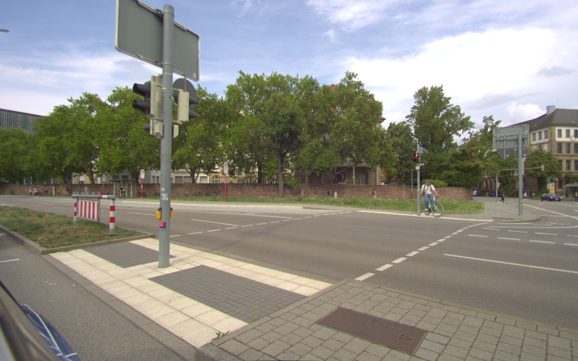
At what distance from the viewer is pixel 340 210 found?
1762 centimetres

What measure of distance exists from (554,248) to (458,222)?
19.6ft

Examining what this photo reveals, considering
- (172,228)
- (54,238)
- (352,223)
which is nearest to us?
(54,238)

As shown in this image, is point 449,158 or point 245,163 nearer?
point 245,163

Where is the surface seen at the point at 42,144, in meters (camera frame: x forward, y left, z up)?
(46.61, 37.48, 5.26)

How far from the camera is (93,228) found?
946 cm

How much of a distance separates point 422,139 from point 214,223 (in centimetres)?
5918

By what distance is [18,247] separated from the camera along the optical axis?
293 inches

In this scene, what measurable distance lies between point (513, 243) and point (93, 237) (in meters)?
10.8

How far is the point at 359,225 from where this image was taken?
1084cm

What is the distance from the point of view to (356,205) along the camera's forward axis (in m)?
21.4

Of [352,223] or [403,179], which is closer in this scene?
[352,223]

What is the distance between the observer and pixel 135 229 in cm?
1017

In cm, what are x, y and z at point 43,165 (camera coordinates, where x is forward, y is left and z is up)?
(5051, 4060, 230)

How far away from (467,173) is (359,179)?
1862cm

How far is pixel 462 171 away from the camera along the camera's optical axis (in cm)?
5452

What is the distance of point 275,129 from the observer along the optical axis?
88.3ft

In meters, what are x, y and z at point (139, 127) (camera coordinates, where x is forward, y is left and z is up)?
(48.38, 23.33, 8.15)

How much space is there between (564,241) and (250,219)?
10.2 m

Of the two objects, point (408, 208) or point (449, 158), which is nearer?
point (408, 208)

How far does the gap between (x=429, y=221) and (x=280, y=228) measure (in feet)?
21.4

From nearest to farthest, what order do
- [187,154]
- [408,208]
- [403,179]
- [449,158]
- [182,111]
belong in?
[182,111]
[408,208]
[187,154]
[449,158]
[403,179]

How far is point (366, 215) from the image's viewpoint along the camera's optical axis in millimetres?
14516
